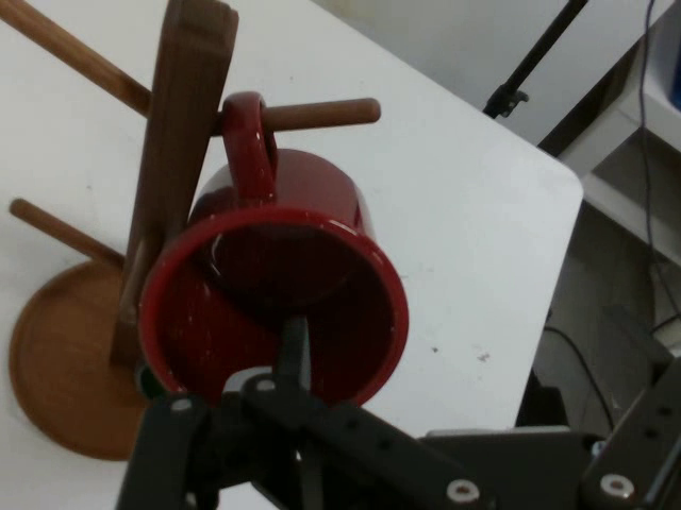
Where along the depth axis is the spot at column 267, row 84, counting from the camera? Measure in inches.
24.2 inches
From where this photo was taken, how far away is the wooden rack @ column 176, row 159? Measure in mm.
261 millimeters
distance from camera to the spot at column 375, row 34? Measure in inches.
44.2 inches
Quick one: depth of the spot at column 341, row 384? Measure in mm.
267 millimeters
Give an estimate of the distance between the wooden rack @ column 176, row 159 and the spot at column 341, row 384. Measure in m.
0.114 meters
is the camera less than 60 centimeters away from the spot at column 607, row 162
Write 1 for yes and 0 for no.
0
